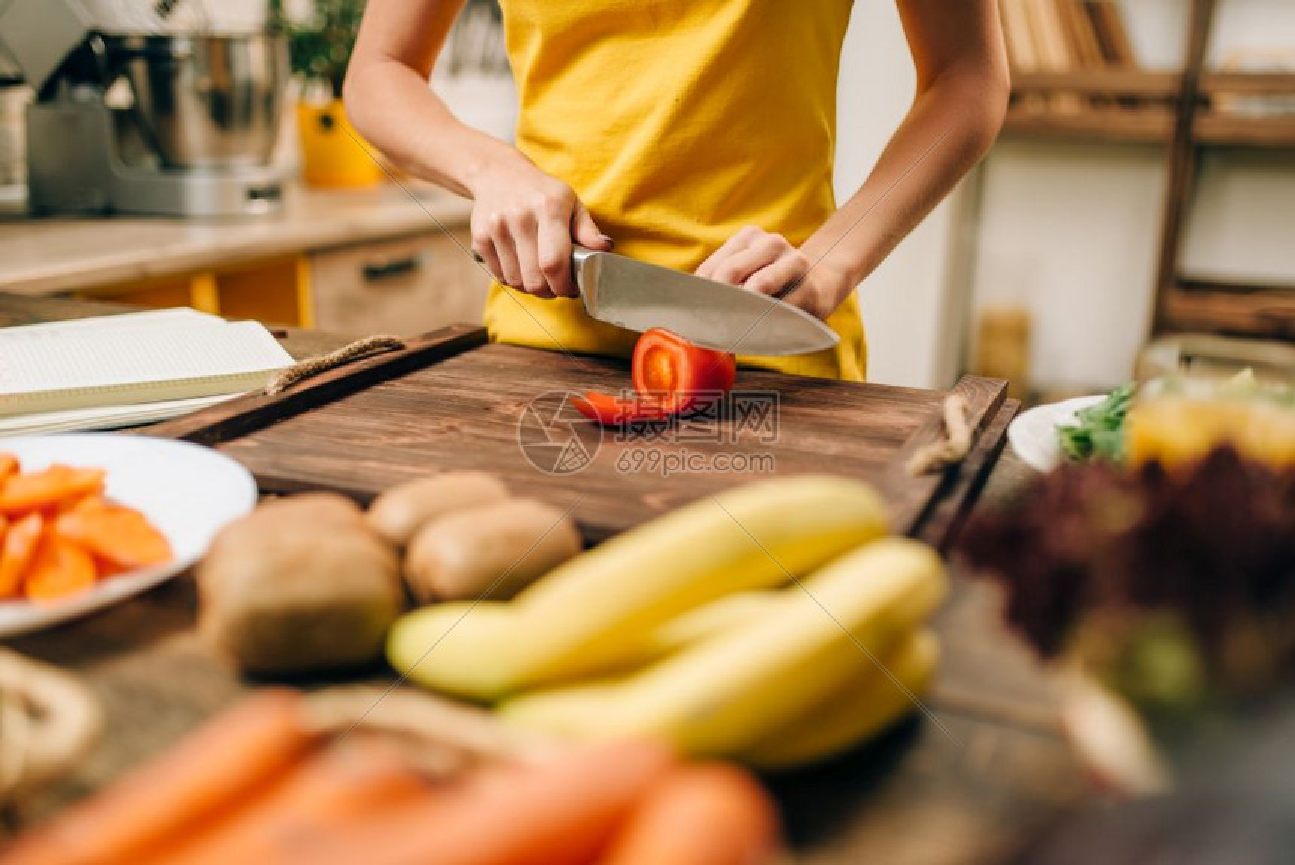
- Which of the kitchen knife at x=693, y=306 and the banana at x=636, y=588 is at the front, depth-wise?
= banana
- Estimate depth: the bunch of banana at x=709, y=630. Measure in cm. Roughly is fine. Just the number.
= 57
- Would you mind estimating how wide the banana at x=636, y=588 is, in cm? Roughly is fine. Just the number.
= 4
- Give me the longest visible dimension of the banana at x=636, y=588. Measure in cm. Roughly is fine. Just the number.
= 19
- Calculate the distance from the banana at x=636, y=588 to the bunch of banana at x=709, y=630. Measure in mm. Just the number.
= 34
